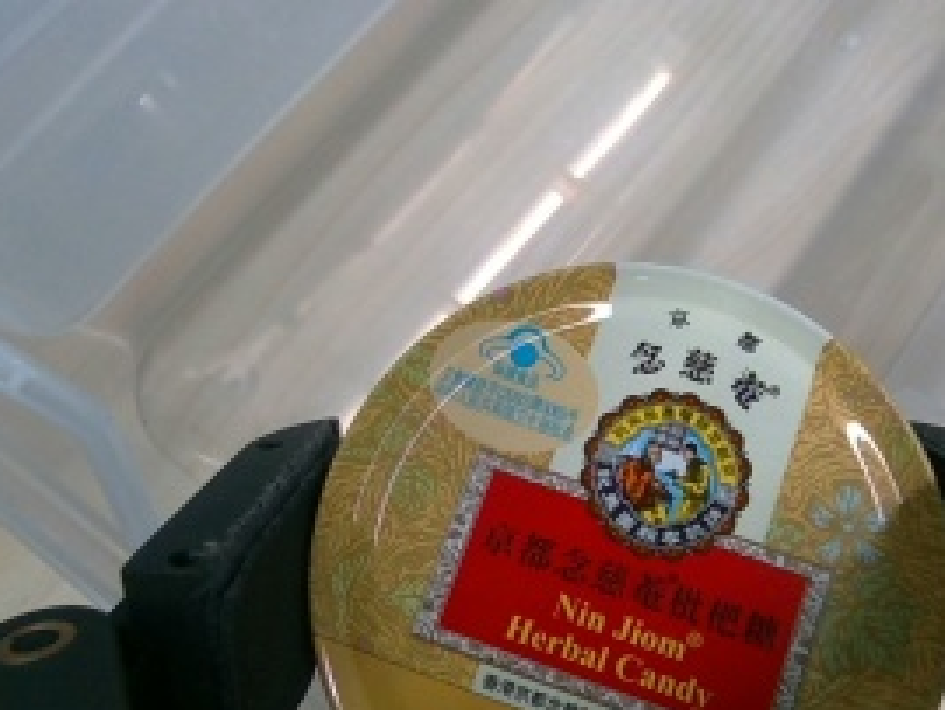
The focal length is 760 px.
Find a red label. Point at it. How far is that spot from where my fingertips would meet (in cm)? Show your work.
Where the fingertips would meet: pixel (614, 470), depth ≈ 11.4 cm
Red label: pixel (670, 631), depth ≈ 7.7 cm
Ahead = object depth - fingertip depth = 7.7 - 11.4 = -3.7 cm
Right of the fingertips ≈ 0.3 cm
Down from the fingertips ≈ 1.4 cm
Distance = sqrt(ahead^2 + right^2 + down^2) = sqrt((-3.7)^2 + 0.3^2 + 1.4^2) = 4.0 cm
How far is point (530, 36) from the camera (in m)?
0.245
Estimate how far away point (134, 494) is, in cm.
20.5
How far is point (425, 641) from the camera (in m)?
0.078
